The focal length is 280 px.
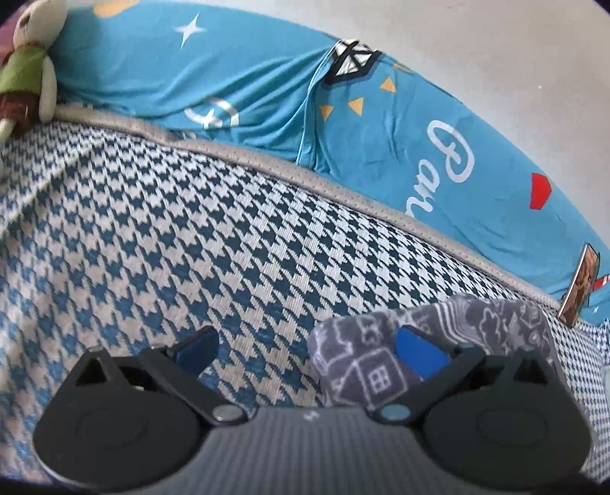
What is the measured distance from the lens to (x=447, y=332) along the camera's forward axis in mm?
148

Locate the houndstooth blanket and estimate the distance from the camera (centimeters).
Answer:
[190,248], 20.8 centimeters

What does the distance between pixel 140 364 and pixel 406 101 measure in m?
0.34

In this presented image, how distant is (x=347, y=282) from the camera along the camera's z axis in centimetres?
24.3

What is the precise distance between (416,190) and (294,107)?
0.18 meters

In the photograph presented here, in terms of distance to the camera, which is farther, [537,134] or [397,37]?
[537,134]

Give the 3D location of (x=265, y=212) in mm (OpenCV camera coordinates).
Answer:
(-42, -45, 260)

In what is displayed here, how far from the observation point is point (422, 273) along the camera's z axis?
11.27 inches

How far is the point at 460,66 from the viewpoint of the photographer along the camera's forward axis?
0.29 meters

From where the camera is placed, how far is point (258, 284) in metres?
0.21

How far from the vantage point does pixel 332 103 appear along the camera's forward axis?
0.926ft

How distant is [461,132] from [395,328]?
28.3cm

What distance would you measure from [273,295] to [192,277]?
62mm

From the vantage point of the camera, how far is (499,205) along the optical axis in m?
0.33

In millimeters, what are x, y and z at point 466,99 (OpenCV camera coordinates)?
(227, -236, 317)

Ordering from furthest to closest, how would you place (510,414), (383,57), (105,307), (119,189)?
(383,57)
(119,189)
(105,307)
(510,414)

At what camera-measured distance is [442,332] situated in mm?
147
